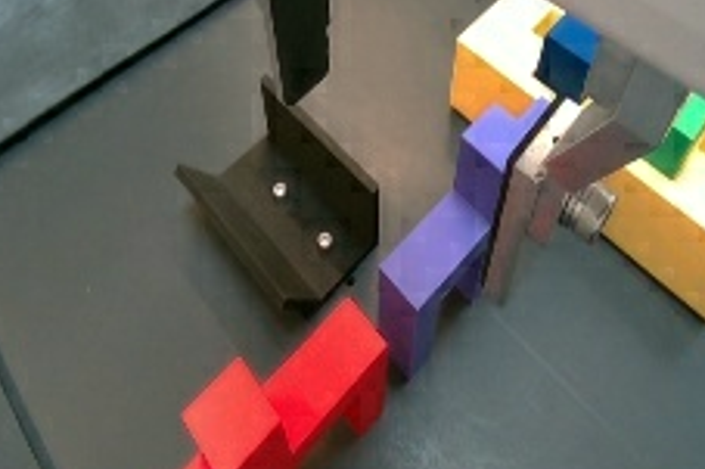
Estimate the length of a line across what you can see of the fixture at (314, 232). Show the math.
Actual size: about 12.0 cm
Edge pixels: (243, 156), (353, 274)
Size in pixels = sqrt((353 - 243)^2 + (274 - 156)^2) = 161 px
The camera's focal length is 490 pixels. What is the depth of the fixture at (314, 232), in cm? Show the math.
Distance = focal length * actual size / size in pixels = 490 * 12.0 / 161 = 36.5 cm
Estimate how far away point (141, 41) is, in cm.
44.0
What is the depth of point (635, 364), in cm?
31.7
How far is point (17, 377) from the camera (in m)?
0.312
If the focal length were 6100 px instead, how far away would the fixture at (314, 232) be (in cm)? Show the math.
Distance = focal length * actual size / size in pixels = 6100 * 12.0 / 161 = 454.7 cm
